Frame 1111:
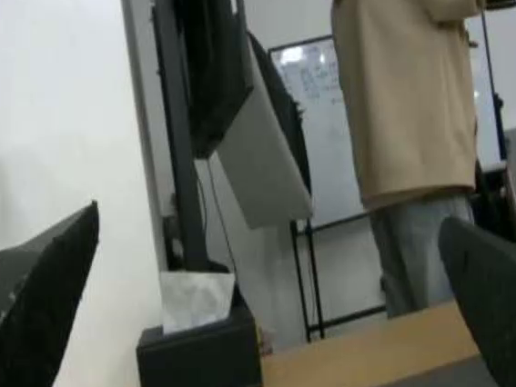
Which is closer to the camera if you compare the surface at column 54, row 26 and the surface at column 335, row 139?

the surface at column 54, row 26

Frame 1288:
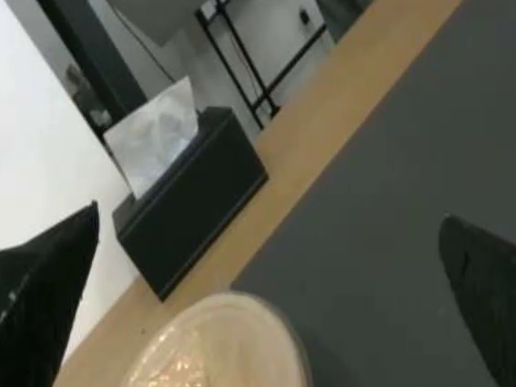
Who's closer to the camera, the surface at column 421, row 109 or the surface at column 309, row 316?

the surface at column 309, row 316

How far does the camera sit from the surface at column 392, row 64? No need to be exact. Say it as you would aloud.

sixty-one centimetres

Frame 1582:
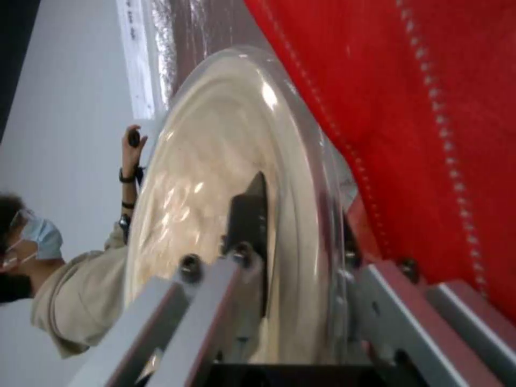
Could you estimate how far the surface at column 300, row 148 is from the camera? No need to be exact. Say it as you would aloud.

twelve centimetres

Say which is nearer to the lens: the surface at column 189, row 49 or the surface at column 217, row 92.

the surface at column 217, row 92

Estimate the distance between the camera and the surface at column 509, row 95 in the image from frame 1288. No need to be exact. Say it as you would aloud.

forty-one centimetres

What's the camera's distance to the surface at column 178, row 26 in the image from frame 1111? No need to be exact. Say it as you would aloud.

one hundred six centimetres

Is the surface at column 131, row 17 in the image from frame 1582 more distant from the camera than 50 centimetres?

no

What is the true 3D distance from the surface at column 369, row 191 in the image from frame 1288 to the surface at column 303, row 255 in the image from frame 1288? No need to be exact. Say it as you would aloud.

eight centimetres

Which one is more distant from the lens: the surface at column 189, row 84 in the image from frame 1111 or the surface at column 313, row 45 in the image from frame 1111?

the surface at column 313, row 45 in the image from frame 1111

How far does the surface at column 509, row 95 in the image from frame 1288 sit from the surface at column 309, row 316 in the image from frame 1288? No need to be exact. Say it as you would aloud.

twenty-three centimetres

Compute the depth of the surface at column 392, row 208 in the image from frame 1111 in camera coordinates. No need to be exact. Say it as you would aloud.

one hundred forty-two centimetres

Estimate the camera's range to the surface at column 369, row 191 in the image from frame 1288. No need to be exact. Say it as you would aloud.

forty-five centimetres

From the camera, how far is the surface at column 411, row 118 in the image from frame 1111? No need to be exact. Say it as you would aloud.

one hundred thirty-four centimetres

